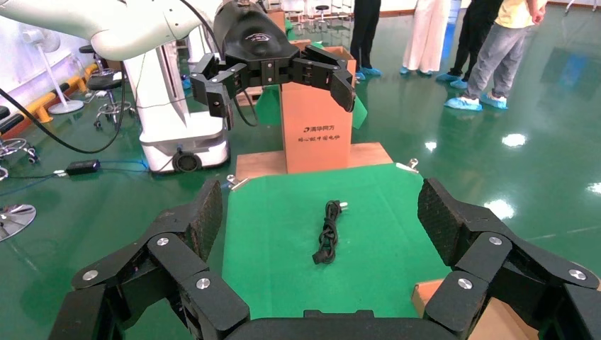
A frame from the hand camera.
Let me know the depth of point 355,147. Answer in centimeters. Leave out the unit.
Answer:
226.9
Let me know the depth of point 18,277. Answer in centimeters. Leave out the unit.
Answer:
147.9
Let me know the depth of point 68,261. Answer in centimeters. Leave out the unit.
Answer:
154.6
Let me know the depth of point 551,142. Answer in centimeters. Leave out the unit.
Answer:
229.6
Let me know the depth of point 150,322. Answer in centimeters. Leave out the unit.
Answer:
123.9
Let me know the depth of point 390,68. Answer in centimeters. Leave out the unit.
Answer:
390.8
